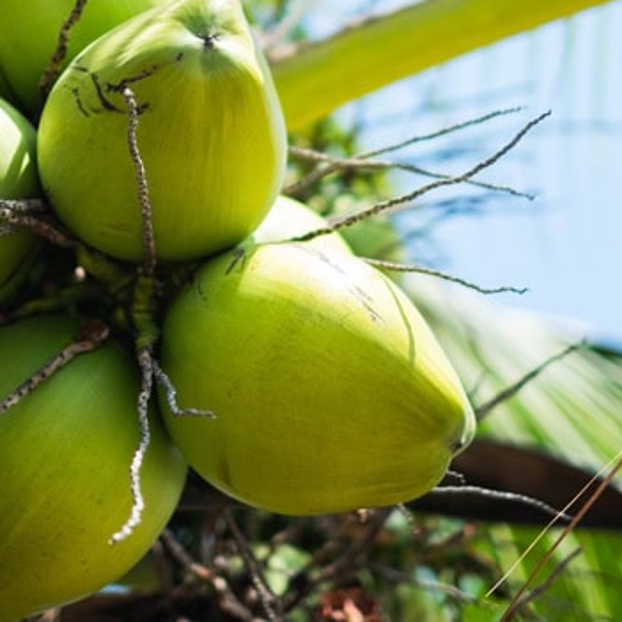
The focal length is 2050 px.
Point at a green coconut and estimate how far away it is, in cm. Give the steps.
Pixel: (311, 383)
Edges: (172, 305), (449, 461)
Span in the image = sqrt((449 - 172)^2 + (461 - 305)^2) = 318 px
Physical span ≈ 22.0 cm
Depth = focal length * physical span / span in the image = 2050 * 22.0 / 318 = 141.8 cm
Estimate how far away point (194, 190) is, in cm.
145.3
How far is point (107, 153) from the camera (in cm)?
144.5
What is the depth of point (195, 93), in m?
1.413
